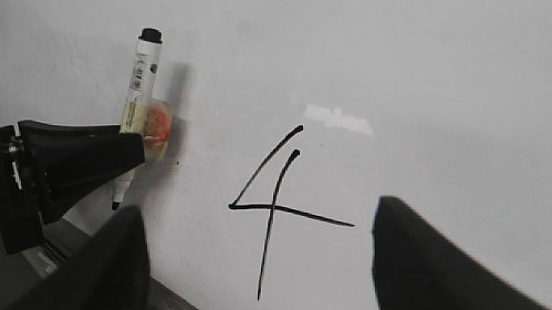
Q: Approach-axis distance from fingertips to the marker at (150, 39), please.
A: 0.250 meters
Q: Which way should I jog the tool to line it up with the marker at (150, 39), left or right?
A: left
